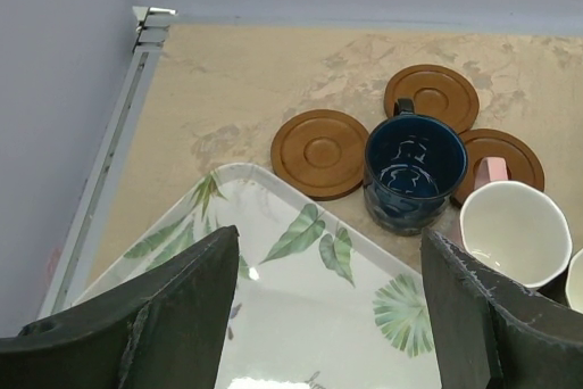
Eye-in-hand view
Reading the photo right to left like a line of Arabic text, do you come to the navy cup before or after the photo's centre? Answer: before
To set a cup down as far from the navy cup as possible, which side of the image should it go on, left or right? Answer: left
